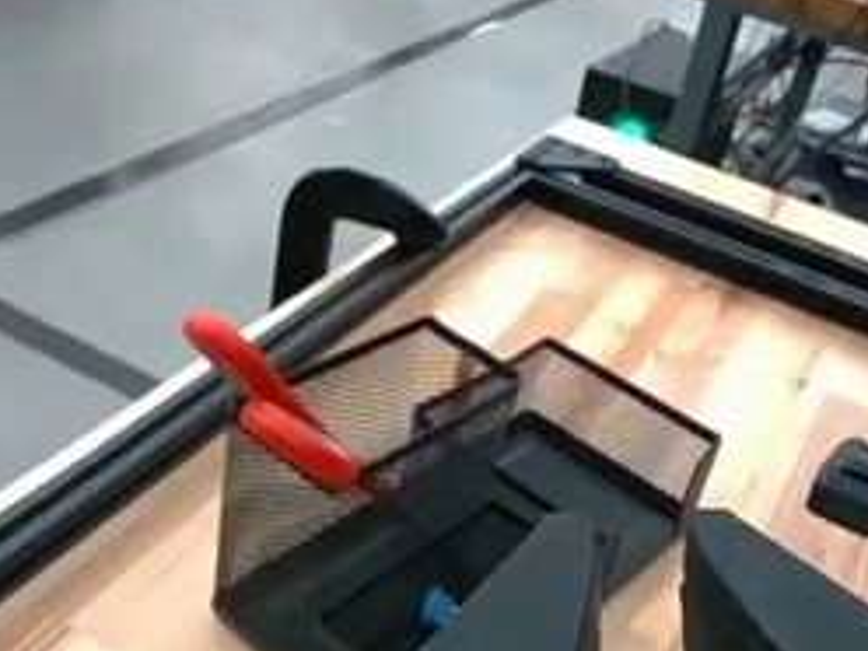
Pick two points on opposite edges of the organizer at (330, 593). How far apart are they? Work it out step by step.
Actual span ≈ 21.4 cm
Edge pixels: (218, 587), (650, 396)
Span in the image = √((650 - 218)² + (587 - 396)²) = 472 px
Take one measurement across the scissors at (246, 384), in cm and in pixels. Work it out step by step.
Actual span ≈ 6.9 cm
Edge pixels: (185, 318), (344, 490)
Span in the image = √((344 - 185)² + (490 - 318)²) = 234 px
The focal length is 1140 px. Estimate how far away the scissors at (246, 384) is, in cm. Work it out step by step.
Distance = focal length · actual span / span in the image = 1140 · 6.9 / 234 = 33.6 cm
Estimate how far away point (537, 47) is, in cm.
377.8
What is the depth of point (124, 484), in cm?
47.6
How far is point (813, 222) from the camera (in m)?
0.884
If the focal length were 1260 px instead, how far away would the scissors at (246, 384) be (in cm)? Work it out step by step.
Distance = focal length · actual span / span in the image = 1260 · 6.9 / 234 = 37.2 cm
